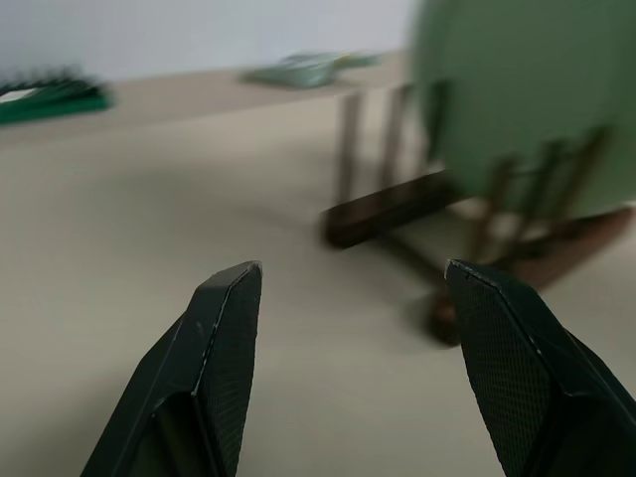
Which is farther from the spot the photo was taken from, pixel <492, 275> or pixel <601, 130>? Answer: Pixel <601, 130> sits farther back.
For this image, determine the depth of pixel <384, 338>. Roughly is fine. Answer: 0.19 m or so.
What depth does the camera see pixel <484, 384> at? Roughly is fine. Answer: Maybe 0.08 m.
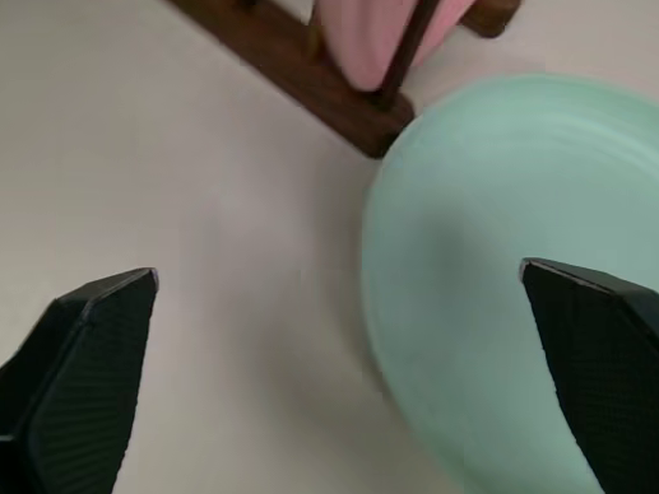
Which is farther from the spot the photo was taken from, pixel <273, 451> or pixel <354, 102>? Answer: Pixel <354, 102> sits farther back.
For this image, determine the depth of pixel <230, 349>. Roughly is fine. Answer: 0.18 m or so.
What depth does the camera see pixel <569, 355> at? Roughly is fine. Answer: Maybe 0.09 m.
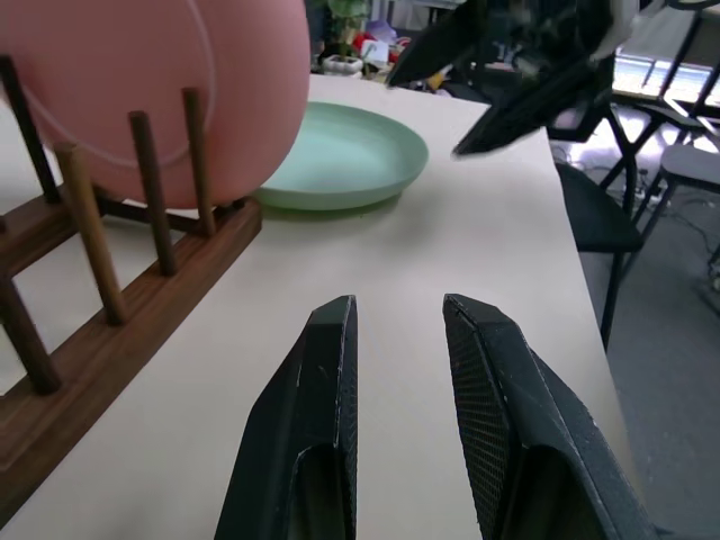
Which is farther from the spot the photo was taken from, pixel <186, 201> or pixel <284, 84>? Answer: Pixel <186, 201> sits farther back.
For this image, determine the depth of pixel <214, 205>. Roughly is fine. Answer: 0.27 m or so.
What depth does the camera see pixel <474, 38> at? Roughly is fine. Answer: Maybe 0.27 m.
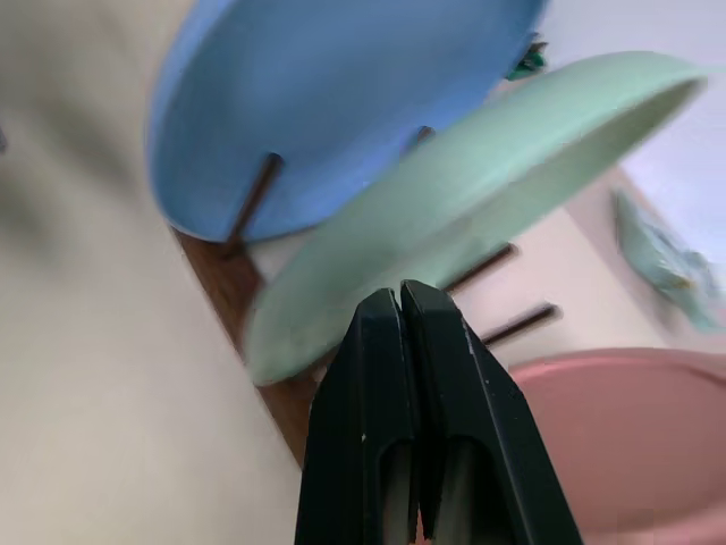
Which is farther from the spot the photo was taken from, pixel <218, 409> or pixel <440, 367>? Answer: Pixel <218, 409> sits farther back.
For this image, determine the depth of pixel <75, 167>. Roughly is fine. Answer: 0.24 m or so.
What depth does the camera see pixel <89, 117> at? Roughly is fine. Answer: Maybe 0.25 m.
